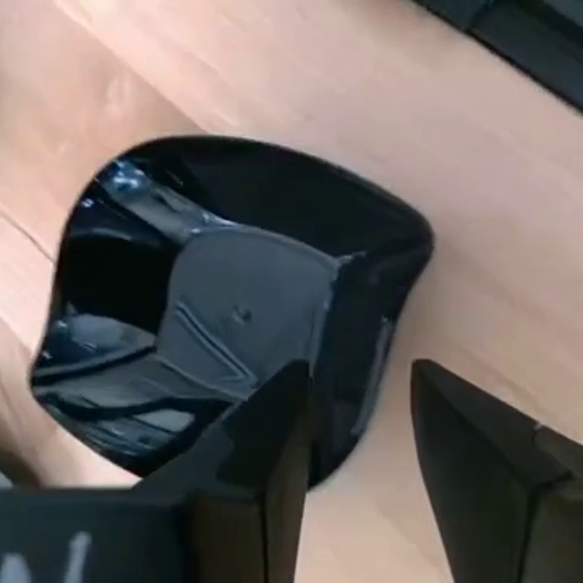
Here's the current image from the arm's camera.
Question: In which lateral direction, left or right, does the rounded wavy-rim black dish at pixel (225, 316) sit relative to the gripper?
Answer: The answer is left.

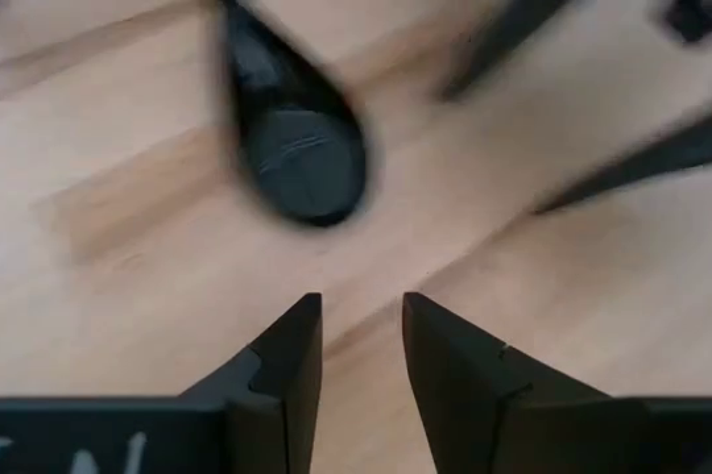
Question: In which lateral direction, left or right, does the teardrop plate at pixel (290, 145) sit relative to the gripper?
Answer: The answer is left.

